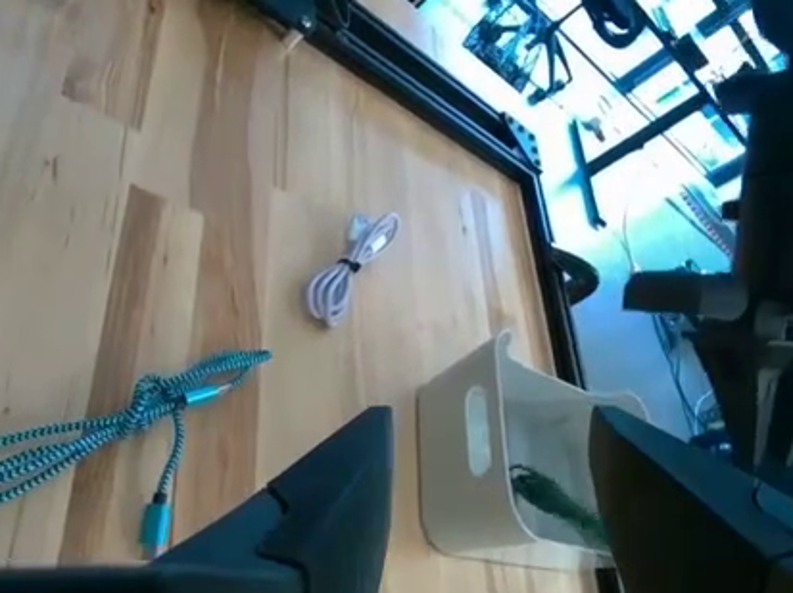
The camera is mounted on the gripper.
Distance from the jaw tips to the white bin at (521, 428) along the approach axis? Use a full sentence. Ignoring sideways offset, the white bin at (521, 428) is ahead of the fingertips along the tool axis by 13.9 inches.
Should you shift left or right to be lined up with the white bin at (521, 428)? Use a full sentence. To reach the white bin at (521, 428), the hand has to go right.
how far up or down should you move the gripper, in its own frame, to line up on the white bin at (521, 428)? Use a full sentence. In the gripper frame, the white bin at (521, 428)'s up/down displacement from the approach line is 8.1 inches down.
